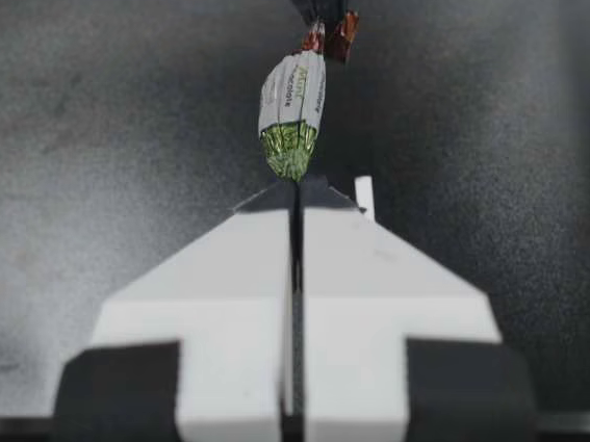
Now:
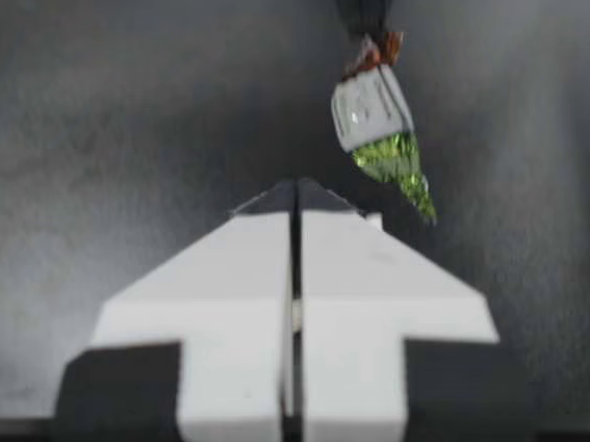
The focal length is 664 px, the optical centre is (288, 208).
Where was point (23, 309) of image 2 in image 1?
[0, 283]
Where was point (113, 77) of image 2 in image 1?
[83, 31]
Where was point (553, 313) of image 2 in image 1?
[550, 275]
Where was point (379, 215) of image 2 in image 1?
[369, 180]
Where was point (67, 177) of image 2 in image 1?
[39, 141]
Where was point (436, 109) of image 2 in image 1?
[428, 58]
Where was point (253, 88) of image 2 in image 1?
[232, 40]
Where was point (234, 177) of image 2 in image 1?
[215, 137]
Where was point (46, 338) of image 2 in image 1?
[26, 313]
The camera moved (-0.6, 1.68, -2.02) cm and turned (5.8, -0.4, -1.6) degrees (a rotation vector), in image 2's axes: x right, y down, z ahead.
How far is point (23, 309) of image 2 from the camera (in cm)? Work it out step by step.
Match in image 1: (0, 283)
Lens distortion: small
Without the rotation = (0, 283) rotated by (-5.8, 0.4, 1.6) degrees = (-2, 344)
Disparity in y = 344 - 309 = 35 px
Pixels from centre = 344 - 208 = 136 px
Depth = (focal length * move down - pixels from centre * move ahead) / disparity = (664 * 1.68 - 136 * (-2.02)) / 35 = (1115.52 - (-274.72)) / 35 = 1390.24 / 35 = 39.7 cm
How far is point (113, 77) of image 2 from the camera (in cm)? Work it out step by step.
Match in image 1: (83, 31)
Lens distortion: small
Without the rotation = (83, 31) rotated by (-5.8, 0.4, 1.6) degrees = (96, 96)
Disparity in y = 96 - 77 = 19 px
Pixels from centre = 96 - 208 = -112 px
Depth = (focal length * move down - pixels from centre * move ahead) / disparity = (664 * 1.68 - (-112) * (-2.02)) / 19 = (1115.52 - 226.24) / 19 = 889.28 / 19 = 46.8 cm
